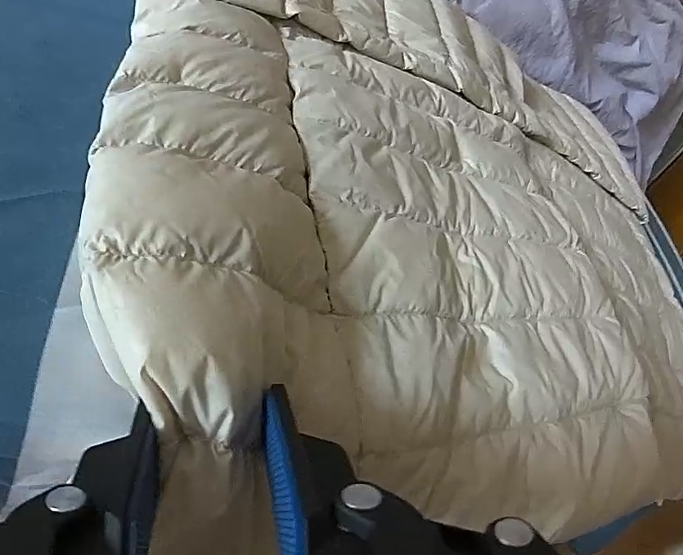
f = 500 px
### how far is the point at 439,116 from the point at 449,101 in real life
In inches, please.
It's about 1.1 in.

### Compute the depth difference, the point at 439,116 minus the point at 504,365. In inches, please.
It's 3.9 in farther away.

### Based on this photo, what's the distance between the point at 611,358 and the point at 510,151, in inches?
It comes to 5.8 in.

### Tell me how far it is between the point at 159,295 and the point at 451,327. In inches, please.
About 4.2 in, straight-line.

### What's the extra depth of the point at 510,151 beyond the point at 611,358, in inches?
Roughly 3.4 in.

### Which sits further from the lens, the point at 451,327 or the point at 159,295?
The point at 451,327 is farther.

